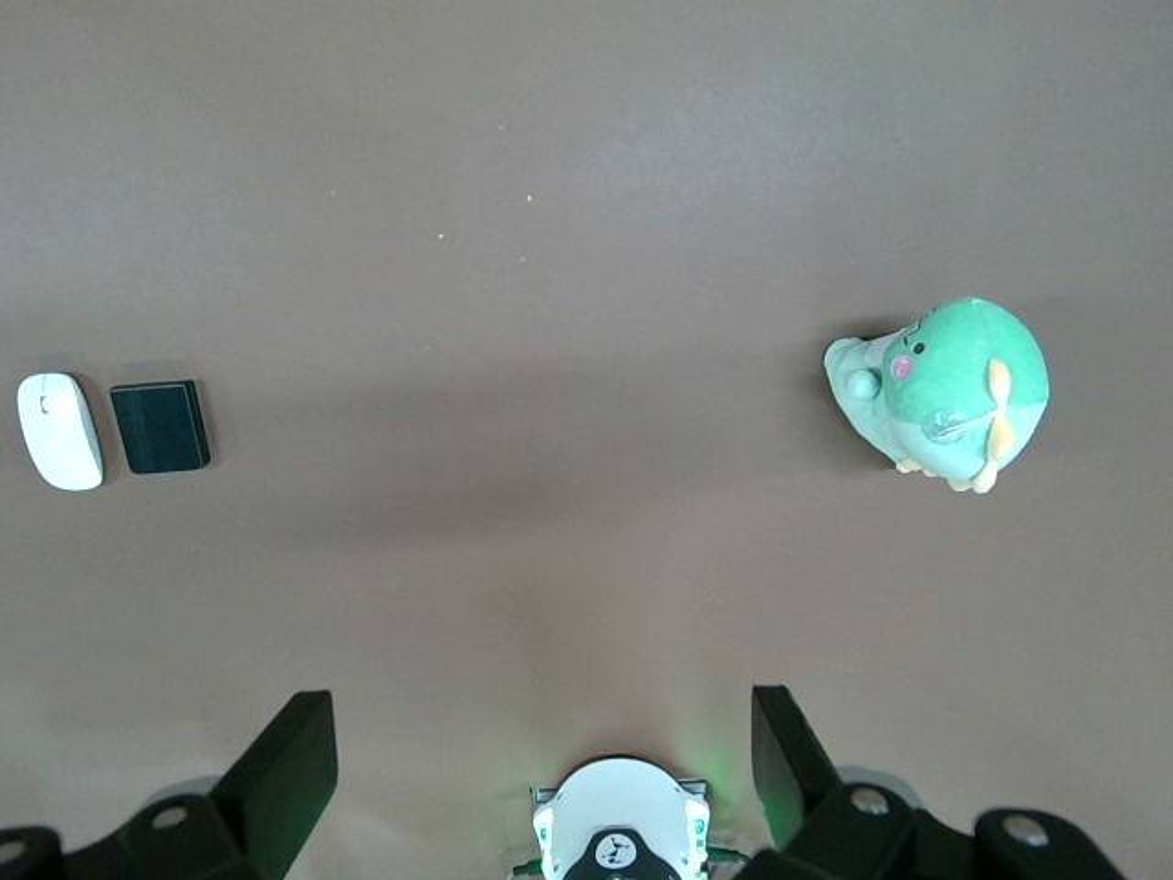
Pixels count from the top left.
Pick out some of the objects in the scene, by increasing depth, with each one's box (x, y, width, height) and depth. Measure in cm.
- turquoise plush toy: [825, 299, 225, 194]; 46.1 cm
- black square box: [110, 381, 101, 94]; 64.9 cm
- white computer mouse: [18, 374, 85, 117]; 65.0 cm

